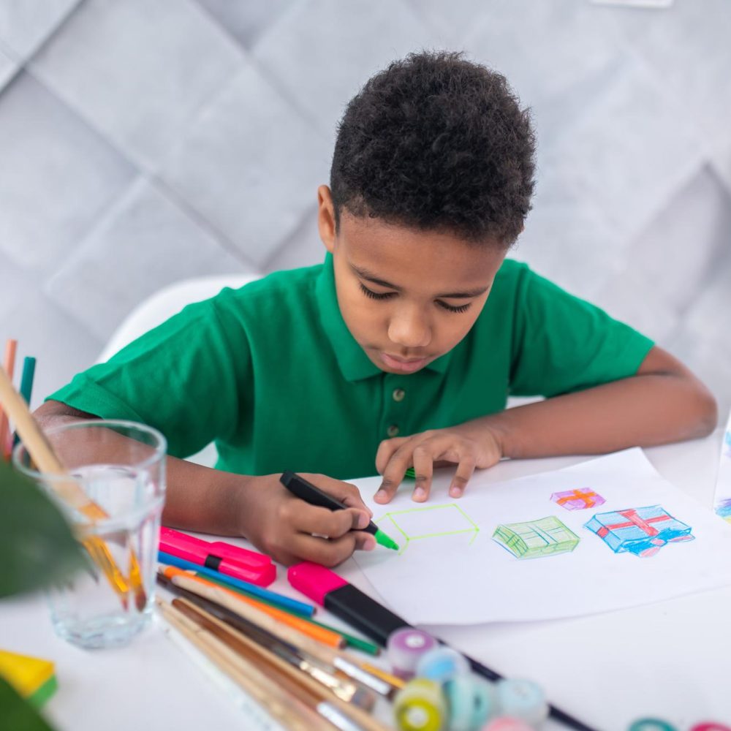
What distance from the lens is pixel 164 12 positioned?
1173 millimetres

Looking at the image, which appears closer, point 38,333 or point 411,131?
point 411,131

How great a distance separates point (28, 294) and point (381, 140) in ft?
2.88

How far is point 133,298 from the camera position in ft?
4.27

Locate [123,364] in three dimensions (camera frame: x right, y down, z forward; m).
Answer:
(-0.20, 0.00, 0.65)

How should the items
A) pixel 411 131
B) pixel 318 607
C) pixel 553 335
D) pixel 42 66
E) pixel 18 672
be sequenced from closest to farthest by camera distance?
pixel 18 672
pixel 318 607
pixel 411 131
pixel 553 335
pixel 42 66

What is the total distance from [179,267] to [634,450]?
2.80ft

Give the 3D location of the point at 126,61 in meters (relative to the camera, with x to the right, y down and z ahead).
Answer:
(-0.35, -0.45, 1.18)

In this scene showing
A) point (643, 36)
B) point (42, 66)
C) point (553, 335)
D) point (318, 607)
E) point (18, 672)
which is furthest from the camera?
point (643, 36)

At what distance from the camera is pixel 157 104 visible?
1205mm

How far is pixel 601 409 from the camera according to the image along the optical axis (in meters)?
0.72

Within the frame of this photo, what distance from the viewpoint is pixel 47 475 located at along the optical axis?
0.34 metres

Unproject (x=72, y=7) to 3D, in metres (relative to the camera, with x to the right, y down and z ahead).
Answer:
(-0.42, -0.51, 1.13)

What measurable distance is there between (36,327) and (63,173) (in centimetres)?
25

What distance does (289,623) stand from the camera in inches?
16.0

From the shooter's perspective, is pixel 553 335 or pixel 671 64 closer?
pixel 553 335

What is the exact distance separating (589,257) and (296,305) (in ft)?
2.93

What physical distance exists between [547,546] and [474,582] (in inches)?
2.8

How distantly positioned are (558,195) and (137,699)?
49.3 inches

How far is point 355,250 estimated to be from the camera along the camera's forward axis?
611 mm

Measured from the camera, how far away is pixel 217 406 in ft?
2.34

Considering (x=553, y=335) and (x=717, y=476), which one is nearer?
(x=717, y=476)

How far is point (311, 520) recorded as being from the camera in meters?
0.47
